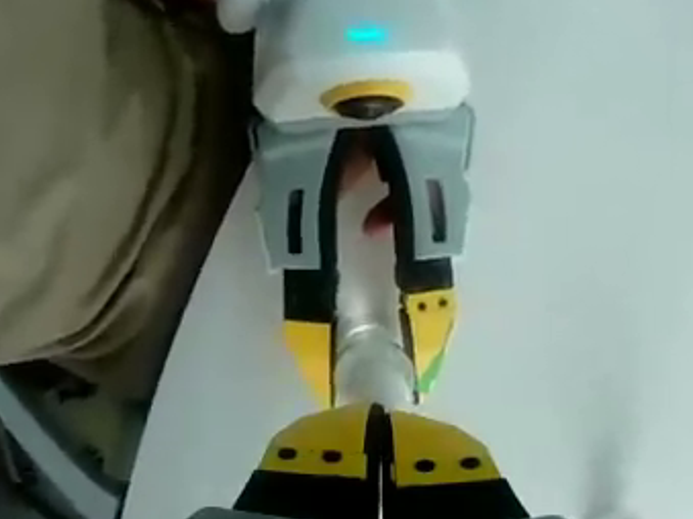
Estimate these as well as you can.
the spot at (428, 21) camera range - 10.9 centimetres
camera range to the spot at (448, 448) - 8.8 centimetres
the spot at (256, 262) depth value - 23.8 centimetres
